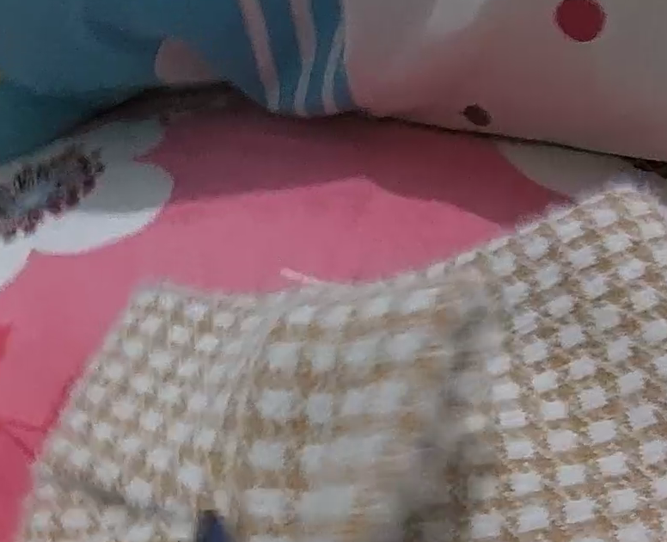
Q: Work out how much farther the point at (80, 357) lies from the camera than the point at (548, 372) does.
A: Depth difference is 1.6 inches.
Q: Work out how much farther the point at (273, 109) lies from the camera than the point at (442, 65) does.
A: Depth difference is 2.5 inches.
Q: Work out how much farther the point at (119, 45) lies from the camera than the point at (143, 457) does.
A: Depth difference is 5.7 inches.
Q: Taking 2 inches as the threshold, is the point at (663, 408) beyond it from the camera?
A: yes
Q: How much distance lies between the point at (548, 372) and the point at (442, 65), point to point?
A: That's roughly 5.9 inches.
